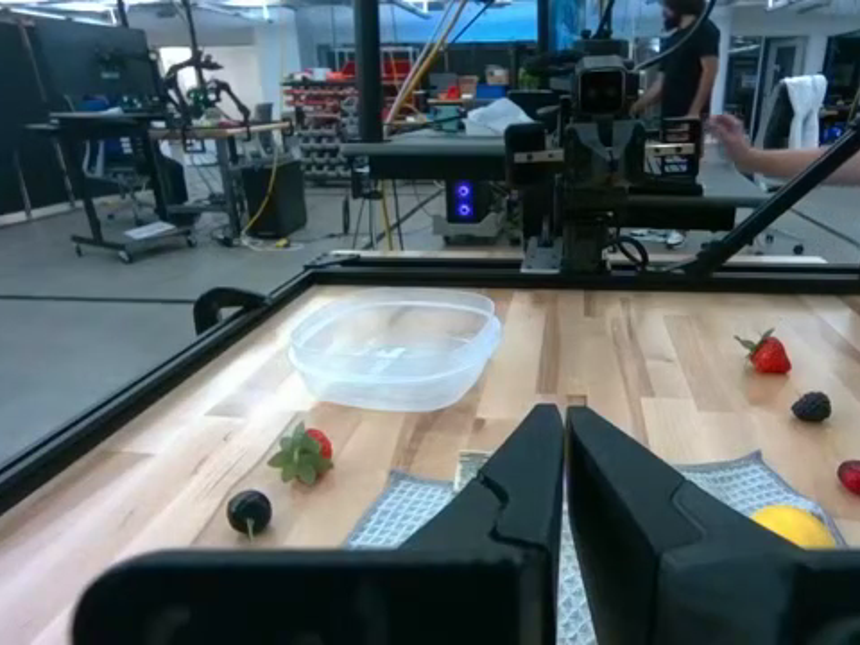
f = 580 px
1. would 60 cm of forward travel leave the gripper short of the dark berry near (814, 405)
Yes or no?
no
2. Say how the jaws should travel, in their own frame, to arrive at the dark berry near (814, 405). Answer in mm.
right 226 mm, down 155 mm, forward 307 mm
